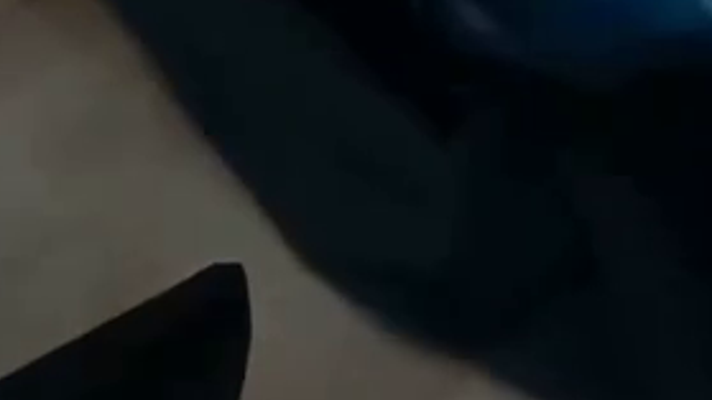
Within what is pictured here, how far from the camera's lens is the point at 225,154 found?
0.165 meters

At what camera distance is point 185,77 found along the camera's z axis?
0.528ft

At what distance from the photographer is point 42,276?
0.505 ft

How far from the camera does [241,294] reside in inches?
4.09

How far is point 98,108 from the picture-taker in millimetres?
159

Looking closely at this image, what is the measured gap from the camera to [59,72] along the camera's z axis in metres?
0.157

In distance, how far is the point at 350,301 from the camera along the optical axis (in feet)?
0.563

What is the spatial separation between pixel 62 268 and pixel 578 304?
98 mm

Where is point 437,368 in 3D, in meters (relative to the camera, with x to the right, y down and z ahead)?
(0.018, 0.035, 0.176)

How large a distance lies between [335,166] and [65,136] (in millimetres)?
49

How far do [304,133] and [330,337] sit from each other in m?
0.042

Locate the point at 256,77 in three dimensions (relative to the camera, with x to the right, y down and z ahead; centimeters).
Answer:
(-1.8, -2.3, 15.4)

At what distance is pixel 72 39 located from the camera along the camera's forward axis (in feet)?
0.521

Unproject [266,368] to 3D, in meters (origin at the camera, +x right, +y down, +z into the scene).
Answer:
(-0.017, 0.032, 0.165)

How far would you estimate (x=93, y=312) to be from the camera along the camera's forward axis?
15.6 cm
